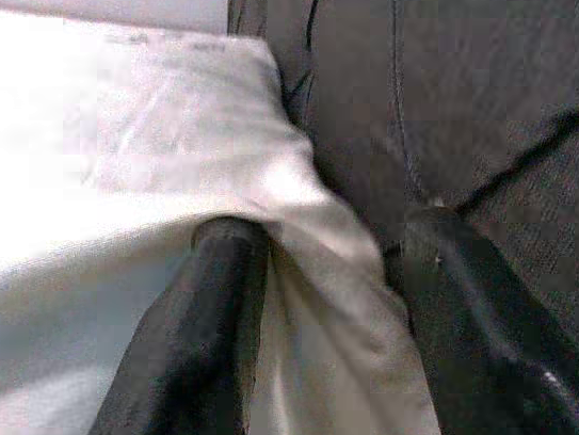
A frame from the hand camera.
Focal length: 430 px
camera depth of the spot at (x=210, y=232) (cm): 8.5
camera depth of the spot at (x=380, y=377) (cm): 10.5
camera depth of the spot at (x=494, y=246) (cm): 7.9
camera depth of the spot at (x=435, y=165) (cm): 15.6
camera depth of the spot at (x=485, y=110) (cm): 13.1
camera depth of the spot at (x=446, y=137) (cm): 15.1
